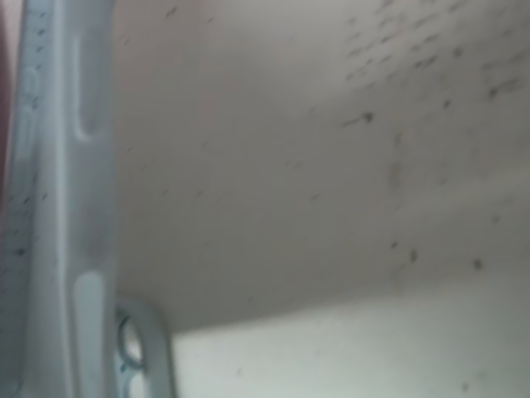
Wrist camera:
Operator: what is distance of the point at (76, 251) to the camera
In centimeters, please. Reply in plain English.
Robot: That's 7.8 centimetres.
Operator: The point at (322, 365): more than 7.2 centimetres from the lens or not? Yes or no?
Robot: Yes
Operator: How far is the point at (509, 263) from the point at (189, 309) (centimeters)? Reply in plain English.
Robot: 8.1 centimetres
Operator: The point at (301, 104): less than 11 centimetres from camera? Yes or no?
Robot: No
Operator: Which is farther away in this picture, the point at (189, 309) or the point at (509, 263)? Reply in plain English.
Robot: The point at (189, 309) is the farther one.
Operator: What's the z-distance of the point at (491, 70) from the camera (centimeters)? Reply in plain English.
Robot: About 12.3 centimetres from the camera.
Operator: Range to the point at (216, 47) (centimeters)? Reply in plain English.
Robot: About 15.2 centimetres from the camera.
